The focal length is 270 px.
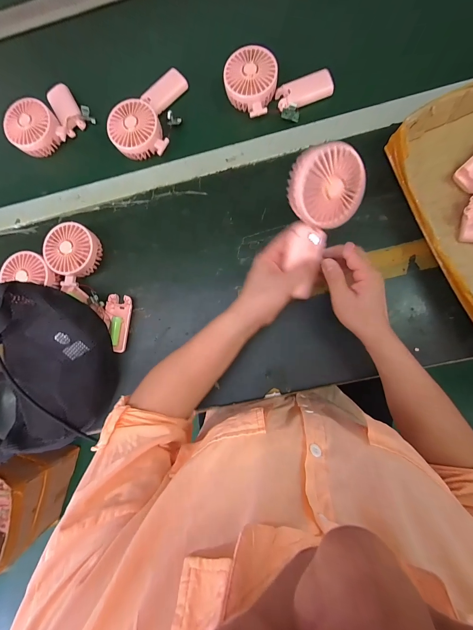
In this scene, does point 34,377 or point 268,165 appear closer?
point 34,377

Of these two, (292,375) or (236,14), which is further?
(236,14)

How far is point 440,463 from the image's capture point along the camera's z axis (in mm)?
327

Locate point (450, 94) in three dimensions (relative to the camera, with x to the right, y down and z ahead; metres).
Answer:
(0.302, -0.311, 0.378)

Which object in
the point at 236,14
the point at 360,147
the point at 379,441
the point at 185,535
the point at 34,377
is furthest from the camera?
the point at 236,14

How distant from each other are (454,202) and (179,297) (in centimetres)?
45.5

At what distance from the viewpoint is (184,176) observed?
0.474 meters

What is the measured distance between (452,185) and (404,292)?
0.574ft

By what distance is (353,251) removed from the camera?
342 millimetres

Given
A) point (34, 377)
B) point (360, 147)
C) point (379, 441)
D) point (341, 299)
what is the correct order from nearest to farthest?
point (379, 441) < point (341, 299) < point (34, 377) < point (360, 147)

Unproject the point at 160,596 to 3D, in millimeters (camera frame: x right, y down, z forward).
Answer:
(-49, 184, 174)

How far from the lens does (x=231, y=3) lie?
48.2 centimetres

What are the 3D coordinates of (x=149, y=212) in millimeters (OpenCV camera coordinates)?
(-155, -184, 478)

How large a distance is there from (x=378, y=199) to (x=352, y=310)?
0.210m

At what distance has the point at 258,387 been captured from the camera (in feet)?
1.426

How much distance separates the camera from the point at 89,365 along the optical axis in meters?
0.420

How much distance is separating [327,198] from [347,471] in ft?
0.949

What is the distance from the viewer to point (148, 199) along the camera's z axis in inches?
18.80

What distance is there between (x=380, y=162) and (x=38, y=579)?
0.620m

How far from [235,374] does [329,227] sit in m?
0.264

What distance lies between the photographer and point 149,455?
287 mm

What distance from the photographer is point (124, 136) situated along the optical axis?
451 mm

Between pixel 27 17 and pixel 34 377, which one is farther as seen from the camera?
pixel 27 17
